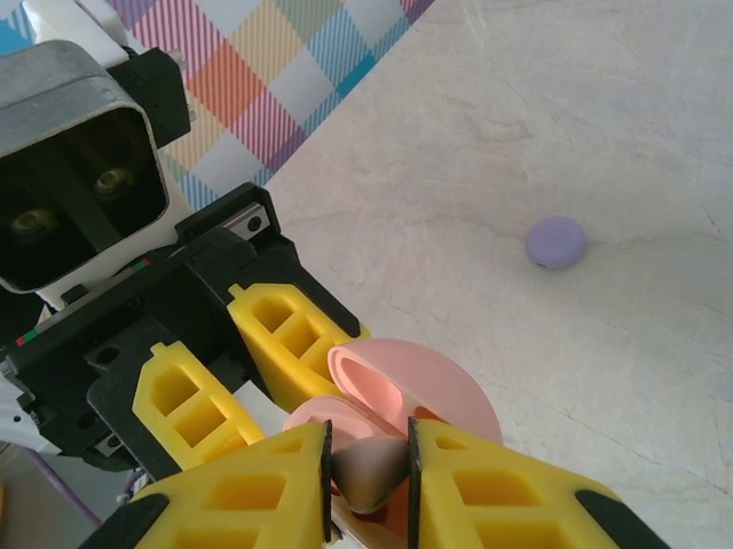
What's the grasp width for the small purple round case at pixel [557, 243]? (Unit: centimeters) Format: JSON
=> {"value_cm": 5.0}
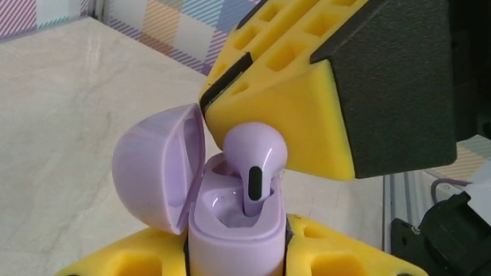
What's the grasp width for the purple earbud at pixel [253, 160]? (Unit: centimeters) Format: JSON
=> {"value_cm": 1.3}
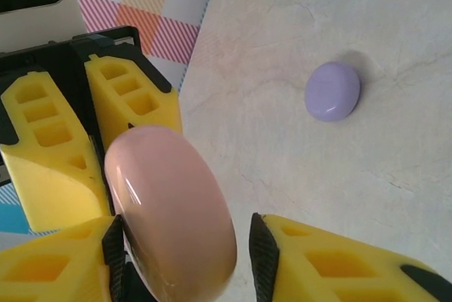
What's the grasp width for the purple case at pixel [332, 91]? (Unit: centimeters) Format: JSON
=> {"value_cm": 4.4}
